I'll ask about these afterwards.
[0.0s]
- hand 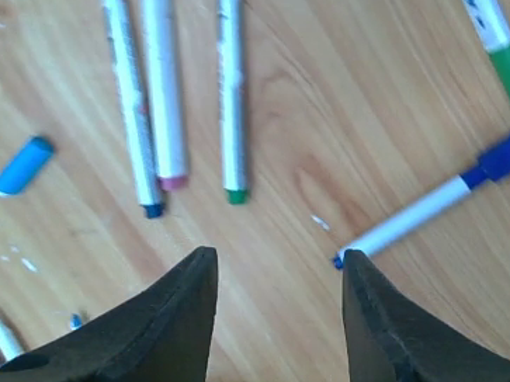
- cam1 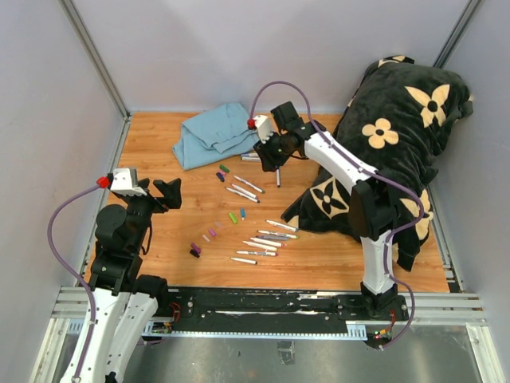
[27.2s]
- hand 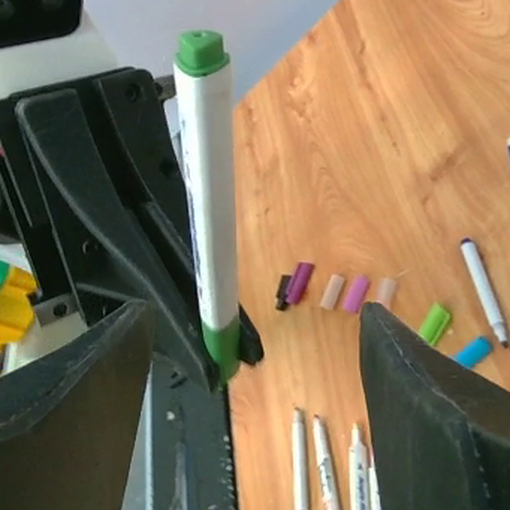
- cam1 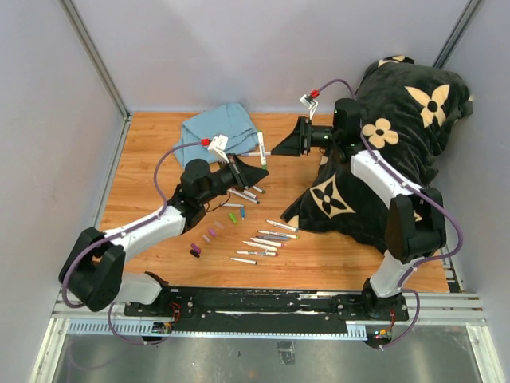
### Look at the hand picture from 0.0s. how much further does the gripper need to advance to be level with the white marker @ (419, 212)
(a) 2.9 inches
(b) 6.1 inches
a

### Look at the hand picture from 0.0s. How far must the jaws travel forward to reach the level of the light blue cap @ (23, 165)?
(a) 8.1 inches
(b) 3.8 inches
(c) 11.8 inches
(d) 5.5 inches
b

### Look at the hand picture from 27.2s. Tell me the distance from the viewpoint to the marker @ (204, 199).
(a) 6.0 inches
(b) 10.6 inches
a

